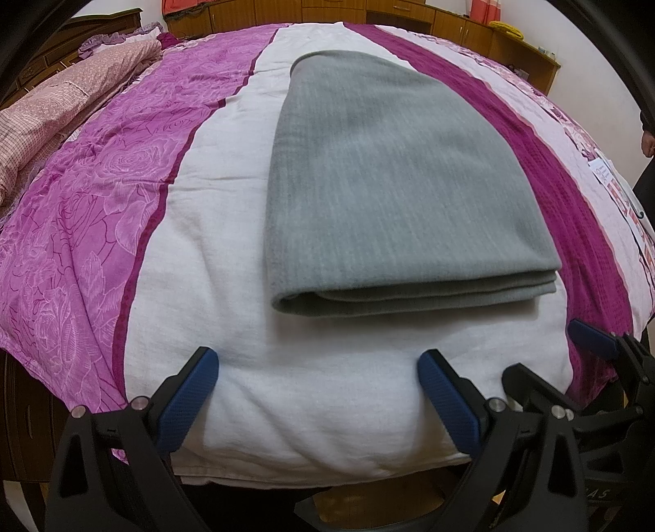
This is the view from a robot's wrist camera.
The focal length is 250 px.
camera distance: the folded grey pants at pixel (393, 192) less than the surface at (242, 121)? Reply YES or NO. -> YES
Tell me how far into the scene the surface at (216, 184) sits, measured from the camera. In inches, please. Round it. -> That's 6 inches.
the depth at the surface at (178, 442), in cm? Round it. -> I'd say 6 centimetres.
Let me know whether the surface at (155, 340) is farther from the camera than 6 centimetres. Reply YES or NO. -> YES
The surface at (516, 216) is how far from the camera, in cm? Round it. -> Roughly 10 centimetres from the viewpoint.
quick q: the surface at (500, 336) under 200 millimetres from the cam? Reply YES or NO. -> YES
